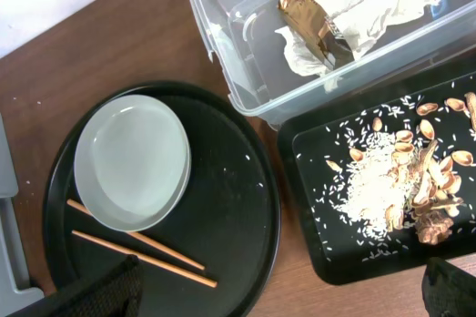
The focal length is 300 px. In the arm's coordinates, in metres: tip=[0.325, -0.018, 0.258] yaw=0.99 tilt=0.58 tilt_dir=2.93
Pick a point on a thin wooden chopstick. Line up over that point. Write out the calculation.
Thin wooden chopstick: at (100, 241)
Where the gripper would land: (335, 217)
Offset right in the image ≈ -0.334 m
Offset up in the image ≈ -0.041 m
Image right, in the arm's axes = (cos(yaw), sin(yaw)) = (cos(0.99), sin(0.99)) = (0.549, 0.836)
Image up, in the arm's axes = (-sin(yaw), cos(yaw)) = (-0.836, 0.549)
Move = offset right · image right + offset up · image up = -0.334 · (0.549, 0.836) + (-0.041) · (-0.836, 0.549) = (-0.149, -0.302) m
Goal = tip + move = (0.325, -0.018) + (-0.149, -0.302) = (0.176, -0.320) m
Distance to move = √((-0.149)² + (-0.302)²) = 0.337 m
Already lined up (within 0.02 m)? 0.337 ≥ 0.02, so no
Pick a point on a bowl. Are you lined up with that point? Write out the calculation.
Bowl: at (133, 151)
Where the gripper would land: (335, 217)
Offset right in the image ≈ -0.284 m
Offset up in the image ≈ 0.087 m
Image right, in the arm's axes = (cos(yaw), sin(yaw)) = (cos(0.99), sin(0.99)) = (0.549, 0.836)
Image up, in the arm's axes = (-sin(yaw), cos(yaw)) = (-0.836, 0.549)
Move = offset right · image right + offset up · image up = -0.284 · (0.549, 0.836) + 0.087 · (-0.836, 0.549) = (-0.229, -0.190) m
Goal = tip + move = (0.325, -0.018) + (-0.229, -0.190) = (0.096, -0.208) m
Distance to move = √((-0.229)² + (-0.190)²) = 0.298 m
Lined up (within 0.02 m)? 0.298 ≥ 0.02, so no
